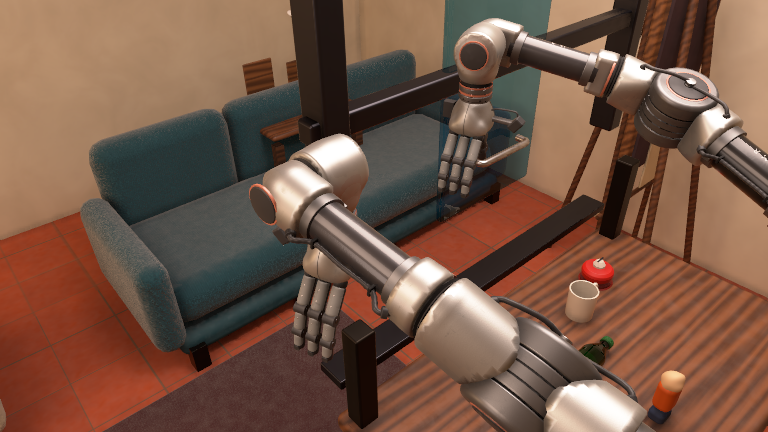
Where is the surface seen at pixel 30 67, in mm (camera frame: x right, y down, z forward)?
(-1928, -810, 3072)

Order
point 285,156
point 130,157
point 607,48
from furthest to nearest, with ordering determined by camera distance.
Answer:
point 285,156 > point 130,157 > point 607,48

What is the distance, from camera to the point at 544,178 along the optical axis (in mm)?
3618

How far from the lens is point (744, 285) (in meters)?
2.89

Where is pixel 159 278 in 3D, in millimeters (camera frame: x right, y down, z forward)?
(-877, 244, 2200)

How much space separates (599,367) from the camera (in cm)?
52.4

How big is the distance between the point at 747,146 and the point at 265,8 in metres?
3.55

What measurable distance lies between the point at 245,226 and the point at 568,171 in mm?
1970

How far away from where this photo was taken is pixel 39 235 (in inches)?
132.90

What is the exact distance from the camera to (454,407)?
1.37 metres

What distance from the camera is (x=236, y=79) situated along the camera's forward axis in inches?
154.43

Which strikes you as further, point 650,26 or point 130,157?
point 130,157

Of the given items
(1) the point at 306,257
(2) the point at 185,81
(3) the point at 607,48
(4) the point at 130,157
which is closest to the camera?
(1) the point at 306,257

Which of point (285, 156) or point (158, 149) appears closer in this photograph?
point (158, 149)

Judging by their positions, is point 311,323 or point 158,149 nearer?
point 311,323

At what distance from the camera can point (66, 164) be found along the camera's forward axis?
340.9 centimetres

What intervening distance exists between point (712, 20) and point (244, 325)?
234.7cm

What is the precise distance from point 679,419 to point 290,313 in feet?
6.12

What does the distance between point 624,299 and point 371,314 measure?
136.9cm

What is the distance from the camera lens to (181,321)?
2381mm

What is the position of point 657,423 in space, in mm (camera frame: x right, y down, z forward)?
(640, 486, 1318)

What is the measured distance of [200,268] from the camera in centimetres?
246.4

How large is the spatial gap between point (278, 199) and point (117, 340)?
243.1 cm
